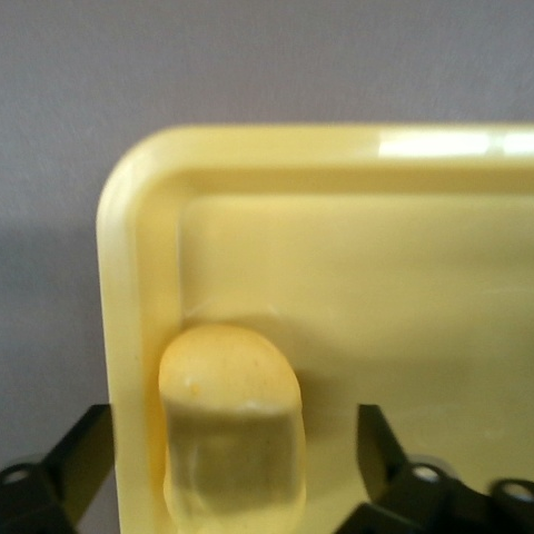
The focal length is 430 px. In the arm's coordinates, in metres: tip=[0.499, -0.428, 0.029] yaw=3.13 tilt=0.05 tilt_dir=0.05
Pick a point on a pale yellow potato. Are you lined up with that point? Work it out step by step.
Pale yellow potato: at (234, 423)
Spot straight below the gripper: (238, 429)
Offset right in the picture ≈ -0.001 m
Offset up in the picture ≈ 0.003 m
Picture right, in the arm's axes = (cos(yaw), sin(yaw)) = (cos(3.13), sin(3.13)) = (-1.000, 0.012)
Picture up, in the arm's axes = (-sin(yaw), cos(yaw)) = (-0.012, -1.000)
Move = offset right × picture right + offset up × picture up = -0.001 × (-1.000, 0.012) + 0.003 × (-0.012, -1.000) = (0.001, -0.003) m
New position = tip + move = (0.499, -0.428) + (0.001, -0.003) = (0.500, -0.431) m
Length of the move = √(0.001² + (-0.003)²) = 0.003 m
Lined up (within 0.02 m)? 0.003 < 0.02, so yes
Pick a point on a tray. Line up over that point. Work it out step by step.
Tray: at (134, 267)
Spot straight below the gripper: (238, 429)
Offset right in the picture ≈ -0.043 m
Offset up in the picture ≈ 0.064 m
Picture right, in the arm's axes = (cos(yaw), sin(yaw)) = (cos(3.13), sin(3.13)) = (-1.000, 0.012)
Picture up, in the arm's axes = (-sin(yaw), cos(yaw)) = (-0.012, -1.000)
Move = offset right × picture right + offset up × picture up = -0.043 × (-1.000, 0.012) + 0.064 × (-0.012, -1.000) = (0.042, -0.065) m
New position = tip + move = (0.499, -0.428) + (0.042, -0.065) = (0.541, -0.493) m
Length of the move = √(0.042² + (-0.065)²) = 0.077 m
Lined up before moving (within 0.02 m)? 0.077 ≥ 0.02, so no
